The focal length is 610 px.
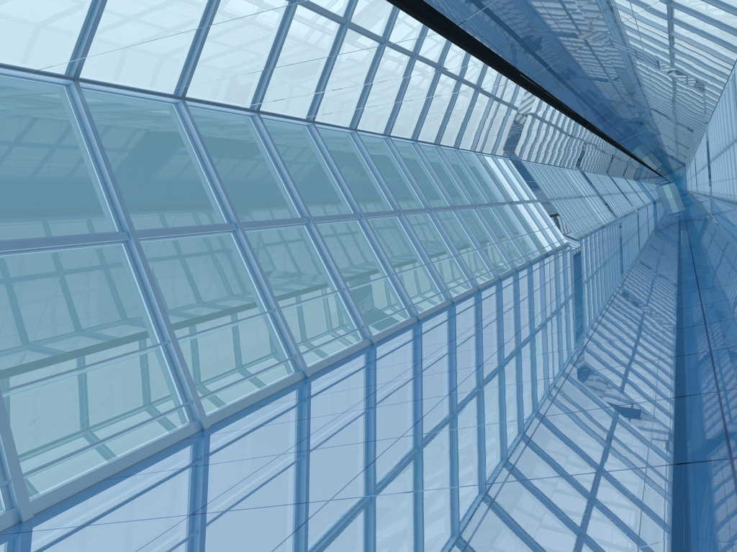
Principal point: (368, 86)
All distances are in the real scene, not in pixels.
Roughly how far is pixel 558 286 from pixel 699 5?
5.81 meters

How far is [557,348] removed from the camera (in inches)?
225

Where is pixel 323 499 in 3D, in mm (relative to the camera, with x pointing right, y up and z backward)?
(-248, -2281, -3357)

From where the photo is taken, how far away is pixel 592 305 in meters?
7.72

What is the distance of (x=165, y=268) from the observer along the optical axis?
48023 mm

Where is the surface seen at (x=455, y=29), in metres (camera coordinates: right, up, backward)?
(1.10, 0.72, -7.72)

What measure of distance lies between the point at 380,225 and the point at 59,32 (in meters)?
30.3

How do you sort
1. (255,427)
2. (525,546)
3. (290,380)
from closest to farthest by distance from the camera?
(525,546), (255,427), (290,380)

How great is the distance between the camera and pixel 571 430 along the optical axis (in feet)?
11.2

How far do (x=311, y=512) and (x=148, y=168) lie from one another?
51.2 metres

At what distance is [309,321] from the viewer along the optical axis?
38698 mm

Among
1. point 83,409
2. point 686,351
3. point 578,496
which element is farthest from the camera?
point 83,409

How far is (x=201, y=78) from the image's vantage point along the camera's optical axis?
8.65 m

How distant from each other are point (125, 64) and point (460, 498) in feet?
20.5

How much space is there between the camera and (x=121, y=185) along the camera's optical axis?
5166 cm

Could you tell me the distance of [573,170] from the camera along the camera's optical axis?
134 feet

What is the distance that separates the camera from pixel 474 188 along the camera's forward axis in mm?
37085

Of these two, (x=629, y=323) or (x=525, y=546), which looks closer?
(x=525, y=546)

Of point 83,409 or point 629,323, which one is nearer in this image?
point 629,323

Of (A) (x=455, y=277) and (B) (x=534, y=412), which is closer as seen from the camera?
(B) (x=534, y=412)

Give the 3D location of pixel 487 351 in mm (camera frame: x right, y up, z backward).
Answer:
(1267, -2827, -6482)

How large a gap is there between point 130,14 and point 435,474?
4619 millimetres

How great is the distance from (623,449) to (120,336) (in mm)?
53563
